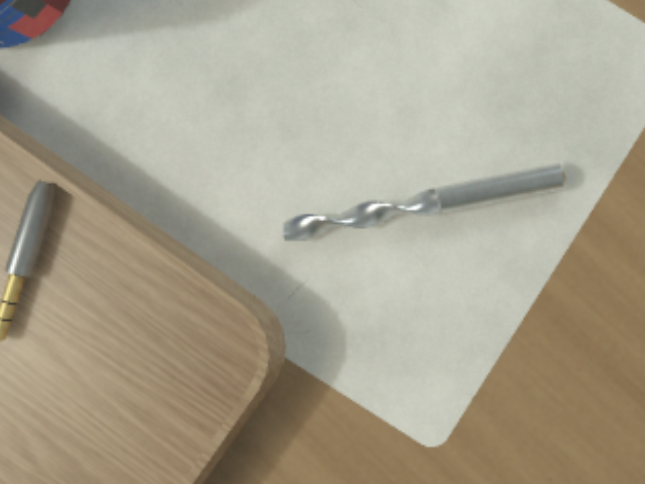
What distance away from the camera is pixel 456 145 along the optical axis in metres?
0.36

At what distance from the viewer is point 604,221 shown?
348mm

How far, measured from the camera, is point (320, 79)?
0.37m

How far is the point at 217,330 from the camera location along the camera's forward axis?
1.225 feet

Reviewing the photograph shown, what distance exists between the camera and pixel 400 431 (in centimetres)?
36.2

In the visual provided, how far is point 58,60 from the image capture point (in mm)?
391
